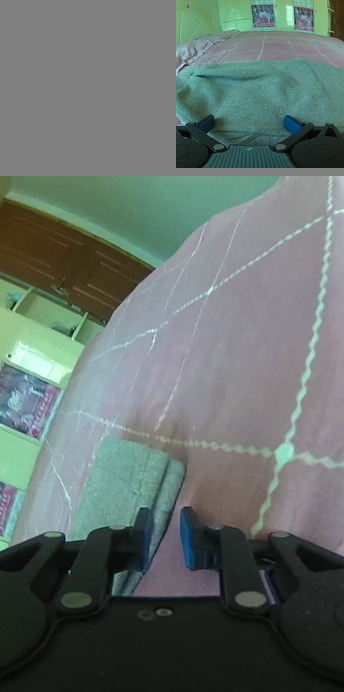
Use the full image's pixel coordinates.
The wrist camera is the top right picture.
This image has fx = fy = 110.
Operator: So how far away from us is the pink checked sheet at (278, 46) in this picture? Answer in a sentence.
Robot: Relative to the camera, the pink checked sheet at (278, 46) sits at a depth of 51.9 cm.
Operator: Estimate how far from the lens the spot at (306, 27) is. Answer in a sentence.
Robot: The range from the camera to the spot at (306, 27) is 165.9 cm.
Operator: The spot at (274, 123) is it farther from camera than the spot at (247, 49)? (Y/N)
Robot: N
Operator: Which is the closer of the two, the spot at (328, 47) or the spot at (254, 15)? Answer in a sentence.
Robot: Between the spot at (328, 47) and the spot at (254, 15), the one that comes first in depth is the spot at (328, 47).
